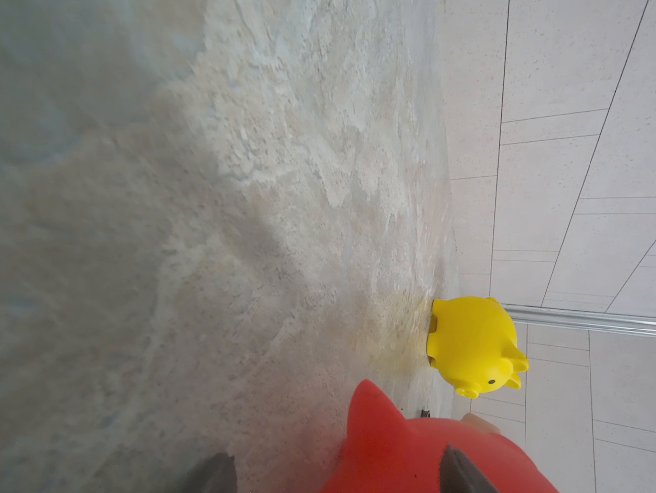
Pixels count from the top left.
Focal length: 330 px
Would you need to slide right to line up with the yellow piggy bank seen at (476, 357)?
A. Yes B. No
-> A
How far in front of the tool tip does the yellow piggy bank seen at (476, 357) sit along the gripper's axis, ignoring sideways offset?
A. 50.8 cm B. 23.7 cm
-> B
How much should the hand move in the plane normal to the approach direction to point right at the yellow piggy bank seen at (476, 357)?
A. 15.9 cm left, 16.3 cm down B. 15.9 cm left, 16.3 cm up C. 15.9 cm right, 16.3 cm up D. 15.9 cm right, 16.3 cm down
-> D
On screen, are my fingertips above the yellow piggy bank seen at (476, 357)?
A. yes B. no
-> B
